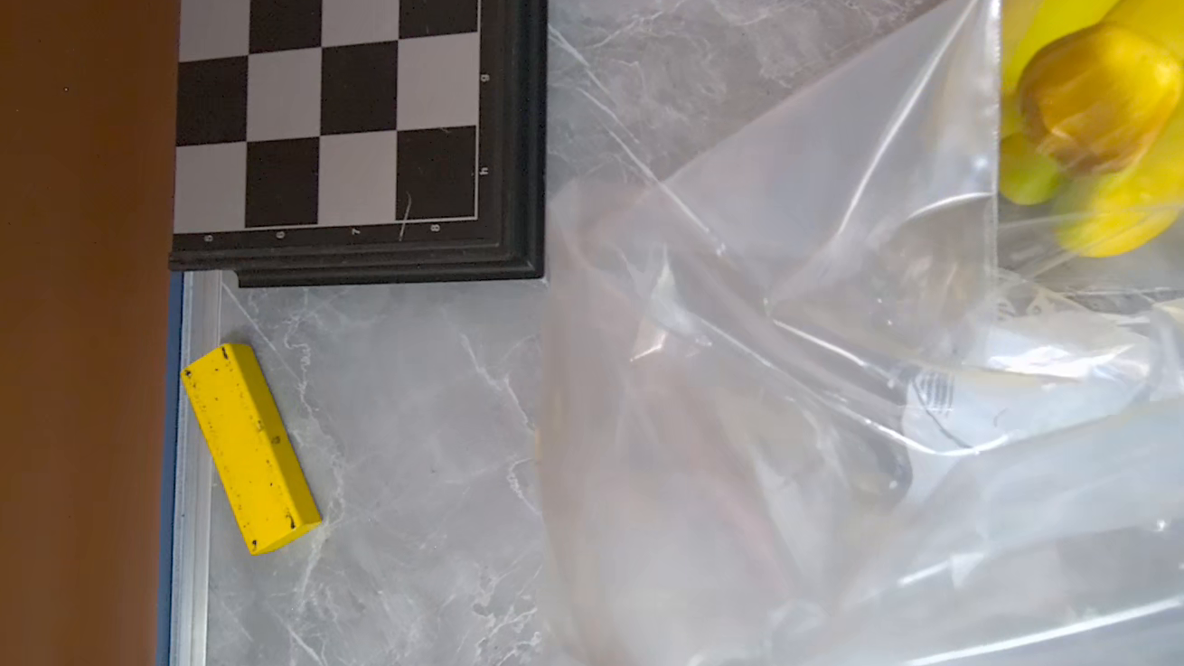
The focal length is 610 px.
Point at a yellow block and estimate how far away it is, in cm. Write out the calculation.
Position in the image: (267, 492)
Endpoints: (211, 352), (287, 542)
Span in the image = √((287 - 211)² + (542 - 352)²) = 205 px
True span ≈ 9.2 cm
Depth = focal length × true span / span in the image = 610 × 9.2 / 205 = 27.4 cm
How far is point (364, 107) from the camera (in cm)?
25.4
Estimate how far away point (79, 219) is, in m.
0.294
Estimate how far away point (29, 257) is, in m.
0.277
